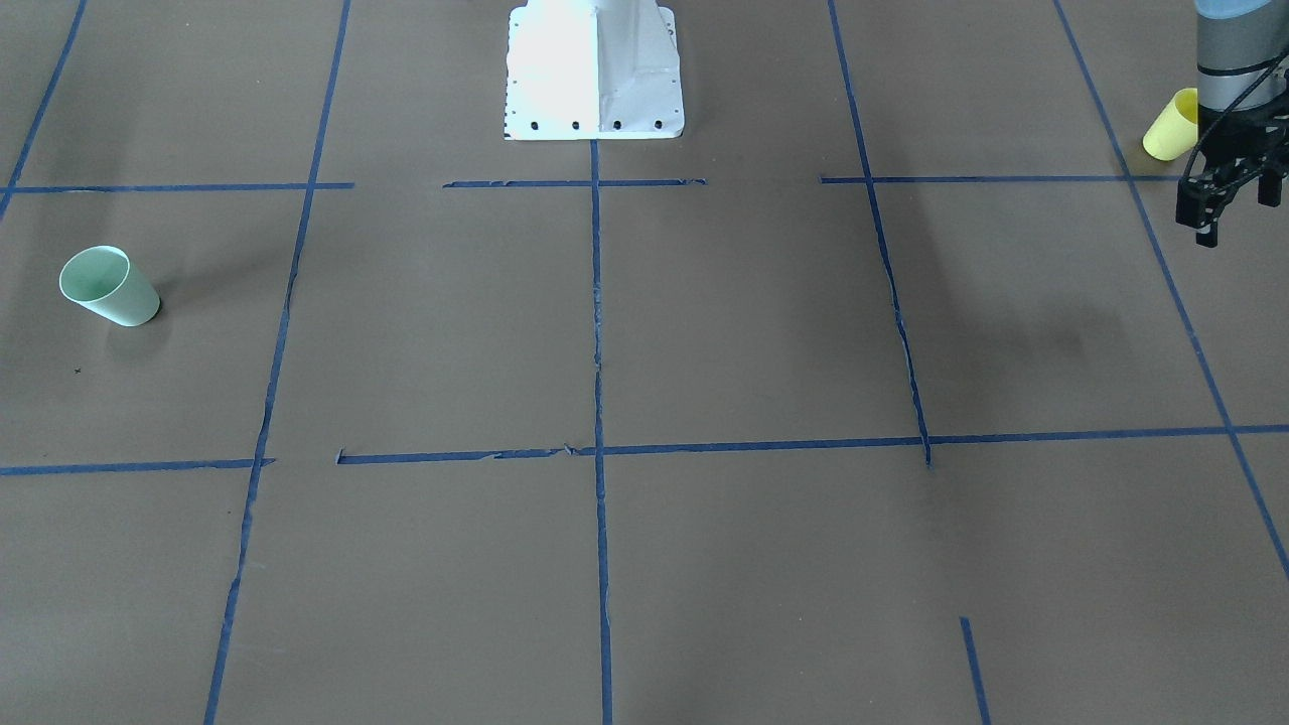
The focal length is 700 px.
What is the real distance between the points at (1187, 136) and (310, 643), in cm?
133.0
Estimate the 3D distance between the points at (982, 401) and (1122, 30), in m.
0.792
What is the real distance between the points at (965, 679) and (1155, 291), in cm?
61.2
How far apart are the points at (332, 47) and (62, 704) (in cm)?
92.2
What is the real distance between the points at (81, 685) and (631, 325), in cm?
70.3
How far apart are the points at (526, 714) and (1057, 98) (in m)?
1.182
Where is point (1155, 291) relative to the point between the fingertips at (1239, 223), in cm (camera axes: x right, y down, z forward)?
-0.7, 6.8, 12.9
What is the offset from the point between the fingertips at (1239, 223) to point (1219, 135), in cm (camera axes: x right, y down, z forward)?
-9.3, -7.8, -8.3
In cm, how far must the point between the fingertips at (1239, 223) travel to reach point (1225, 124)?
16.6
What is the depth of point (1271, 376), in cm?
92.1
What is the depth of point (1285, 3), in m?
0.660
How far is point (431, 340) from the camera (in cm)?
88.4
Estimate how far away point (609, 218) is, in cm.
97.5
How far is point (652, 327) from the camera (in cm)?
90.5
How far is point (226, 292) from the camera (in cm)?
90.1
